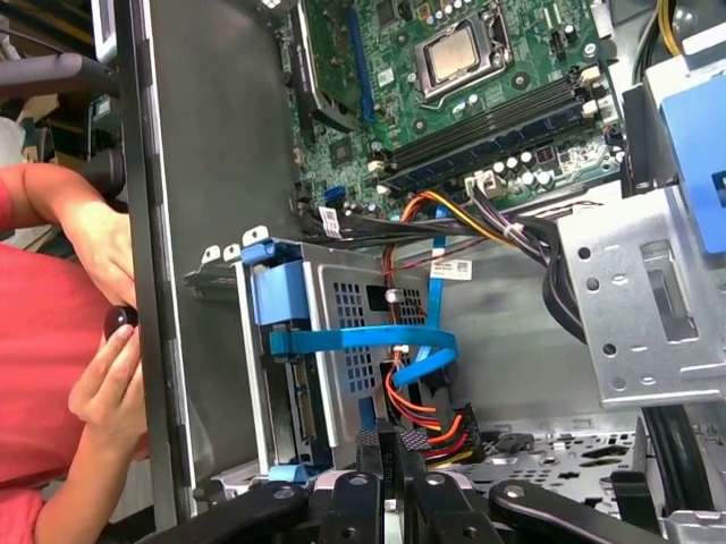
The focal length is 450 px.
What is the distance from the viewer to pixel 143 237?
0.822ft

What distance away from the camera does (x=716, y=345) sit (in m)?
0.122

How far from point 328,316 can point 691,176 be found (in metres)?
0.156

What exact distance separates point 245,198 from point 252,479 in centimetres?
19.2

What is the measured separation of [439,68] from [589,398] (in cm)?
25.0

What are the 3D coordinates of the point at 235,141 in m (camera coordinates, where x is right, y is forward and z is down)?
(-0.093, 0.333, -0.102)

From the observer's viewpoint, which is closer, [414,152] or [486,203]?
[486,203]

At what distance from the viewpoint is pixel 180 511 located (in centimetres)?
22.4

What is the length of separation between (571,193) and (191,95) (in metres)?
0.256

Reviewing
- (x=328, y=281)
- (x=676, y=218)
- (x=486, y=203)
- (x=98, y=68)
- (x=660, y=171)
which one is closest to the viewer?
(x=676, y=218)

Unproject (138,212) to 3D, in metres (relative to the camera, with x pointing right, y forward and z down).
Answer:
(-0.126, 0.254, -0.038)

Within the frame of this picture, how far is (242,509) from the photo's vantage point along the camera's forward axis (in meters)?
0.097

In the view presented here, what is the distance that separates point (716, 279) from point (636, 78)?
0.190 meters

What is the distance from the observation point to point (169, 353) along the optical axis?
23.9 centimetres

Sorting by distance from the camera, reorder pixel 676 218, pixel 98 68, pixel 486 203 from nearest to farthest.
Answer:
pixel 676 218 → pixel 486 203 → pixel 98 68

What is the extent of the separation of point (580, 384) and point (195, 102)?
31.3 cm

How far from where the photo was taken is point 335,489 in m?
0.107

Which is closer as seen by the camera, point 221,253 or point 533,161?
point 221,253

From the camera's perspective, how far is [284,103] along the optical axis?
410 mm

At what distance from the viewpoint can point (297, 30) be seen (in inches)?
12.43

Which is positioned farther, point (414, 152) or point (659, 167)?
point (414, 152)

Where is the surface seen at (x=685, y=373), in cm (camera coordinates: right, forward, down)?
(9.1, 12.5, 2.7)

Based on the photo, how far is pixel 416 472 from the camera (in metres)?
0.121
